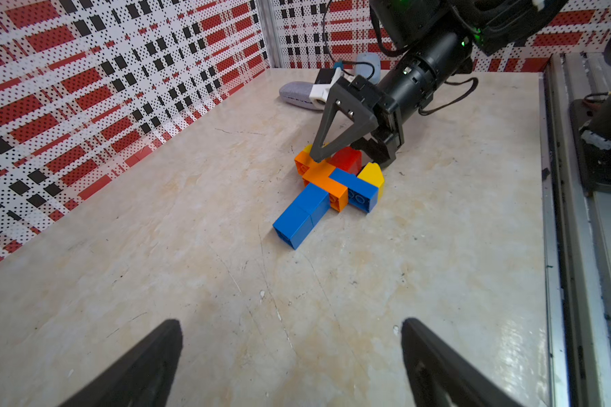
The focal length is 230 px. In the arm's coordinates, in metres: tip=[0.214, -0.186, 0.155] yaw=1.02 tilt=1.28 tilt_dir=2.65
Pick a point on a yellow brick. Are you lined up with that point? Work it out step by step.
Yellow brick: at (372, 173)
Going straight down, the gripper lands at: (323, 393)
Error right in the image ≈ 0.094 m
Error up in the image ≈ 0.214 m
Image right, in the arm's axes = (cos(yaw), sin(yaw)) = (cos(1.02), sin(1.02)) = (0.523, 0.852)
Image up, in the arm's axes = (-sin(yaw), cos(yaw)) = (-0.852, 0.523)
Move = error right × image right + error up × image up = 0.094 × (0.523, 0.852) + 0.214 × (-0.852, 0.523) = (-0.133, 0.192) m
Target = tip + move = (0.214, -0.186) + (-0.133, 0.192) = (0.081, 0.006) m
Length of the move = √((-0.133)² + 0.192²) = 0.234 m
Lined up (within 0.02 m)? 0.234 ≥ 0.02, so no
